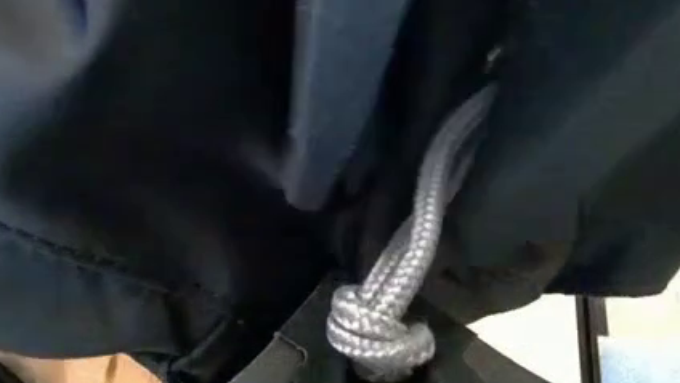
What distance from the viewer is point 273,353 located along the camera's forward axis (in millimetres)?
67

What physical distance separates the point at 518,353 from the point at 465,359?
22.0 cm

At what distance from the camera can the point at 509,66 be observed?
0.077 m

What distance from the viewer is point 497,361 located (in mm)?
68

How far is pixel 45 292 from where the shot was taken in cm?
10.0

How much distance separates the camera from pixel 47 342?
0.339ft

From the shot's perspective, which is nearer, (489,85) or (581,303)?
(489,85)

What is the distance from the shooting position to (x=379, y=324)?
2.85 inches

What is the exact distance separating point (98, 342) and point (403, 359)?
0.231ft

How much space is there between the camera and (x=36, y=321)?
10.1 centimetres

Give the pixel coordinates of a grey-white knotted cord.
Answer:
[380,330]

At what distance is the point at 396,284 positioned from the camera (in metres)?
0.075

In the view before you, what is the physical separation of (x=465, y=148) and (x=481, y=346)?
3.0cm

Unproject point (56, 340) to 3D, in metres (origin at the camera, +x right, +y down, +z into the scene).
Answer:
(-0.059, 0.031, 0.104)

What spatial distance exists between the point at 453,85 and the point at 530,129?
1.5 cm

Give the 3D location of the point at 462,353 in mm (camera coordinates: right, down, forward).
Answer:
(16, 21, 69)
